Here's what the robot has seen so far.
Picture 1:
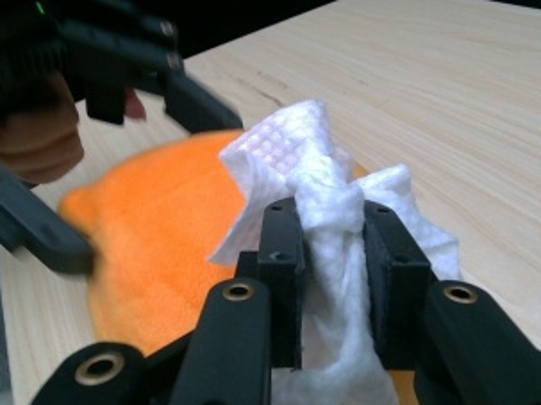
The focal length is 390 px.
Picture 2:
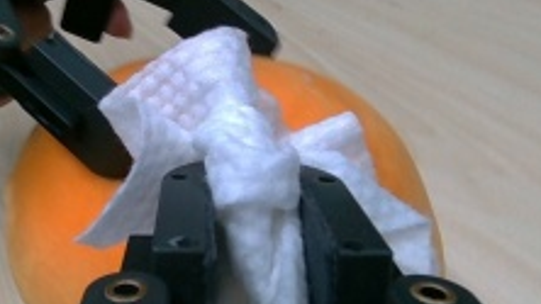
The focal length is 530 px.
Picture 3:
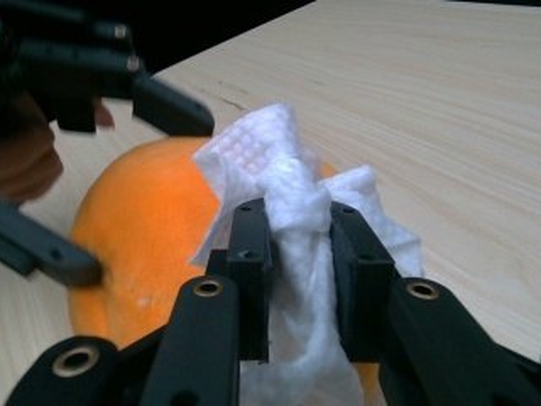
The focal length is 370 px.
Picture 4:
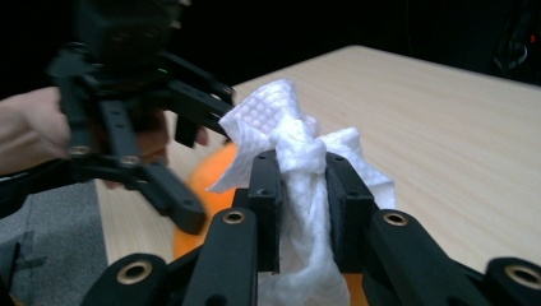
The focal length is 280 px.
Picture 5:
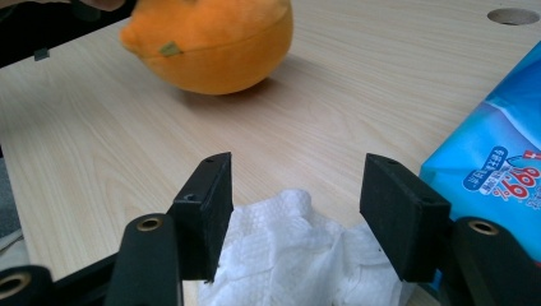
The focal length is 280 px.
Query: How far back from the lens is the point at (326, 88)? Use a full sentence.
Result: The point at (326, 88) is at a depth of 28.0 cm.
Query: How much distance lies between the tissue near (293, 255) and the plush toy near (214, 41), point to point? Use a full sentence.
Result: The estimated distance from the plush toy near (214, 41) to the tissue near (293, 255) is 16.9 cm.
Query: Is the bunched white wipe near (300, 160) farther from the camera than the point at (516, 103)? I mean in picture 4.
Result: nope
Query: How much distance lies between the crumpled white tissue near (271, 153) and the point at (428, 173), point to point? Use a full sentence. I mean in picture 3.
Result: The point at (428, 173) lies at a distance from the crumpled white tissue near (271, 153) of about 17.0 cm.
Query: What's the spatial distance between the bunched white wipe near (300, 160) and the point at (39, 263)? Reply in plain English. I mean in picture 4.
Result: Straight-line distance, the bunched white wipe near (300, 160) to the point at (39, 263): 143.2 cm.
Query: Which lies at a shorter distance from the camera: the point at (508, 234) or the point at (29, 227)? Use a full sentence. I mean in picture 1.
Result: Between the point at (508, 234) and the point at (29, 227), the one closer to the camera is the point at (29, 227).
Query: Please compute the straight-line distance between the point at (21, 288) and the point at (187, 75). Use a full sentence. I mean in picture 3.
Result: Going straight from the point at (21, 288) to the point at (187, 75) covers 33.0 cm.
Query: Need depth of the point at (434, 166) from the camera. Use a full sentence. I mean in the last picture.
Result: The distance from the camera to the point at (434, 166) is 13.2 cm.
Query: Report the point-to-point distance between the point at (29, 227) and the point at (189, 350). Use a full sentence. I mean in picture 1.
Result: The 3D distance between the point at (29, 227) and the point at (189, 350) comes to 8.4 cm.
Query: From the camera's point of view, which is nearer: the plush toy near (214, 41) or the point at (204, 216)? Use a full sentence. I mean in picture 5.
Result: From the camera's viewpoint, the closer of the plush toy near (214, 41) and the point at (204, 216) is the point at (204, 216).
